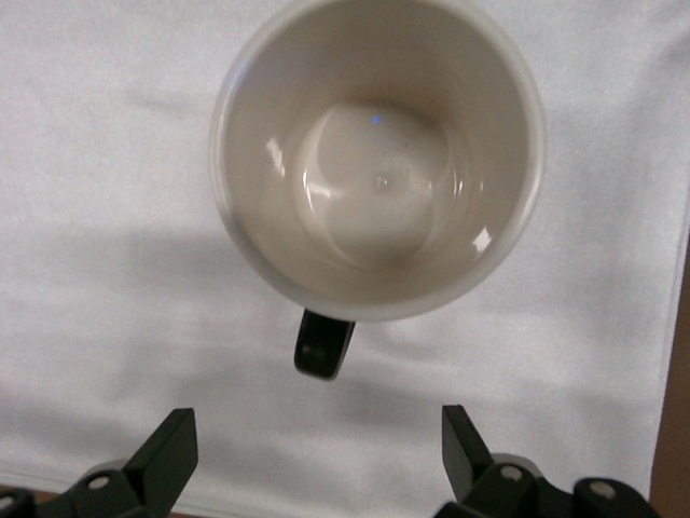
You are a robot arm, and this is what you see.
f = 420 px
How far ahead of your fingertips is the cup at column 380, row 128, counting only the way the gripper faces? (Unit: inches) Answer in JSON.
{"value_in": 1.8}
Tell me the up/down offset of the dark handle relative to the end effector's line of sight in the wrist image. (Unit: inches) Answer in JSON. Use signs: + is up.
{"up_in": 1.3}
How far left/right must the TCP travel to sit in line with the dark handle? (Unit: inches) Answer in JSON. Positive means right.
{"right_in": 0.1}
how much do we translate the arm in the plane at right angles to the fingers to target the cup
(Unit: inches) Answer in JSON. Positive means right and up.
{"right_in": 1.0, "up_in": 4.6}
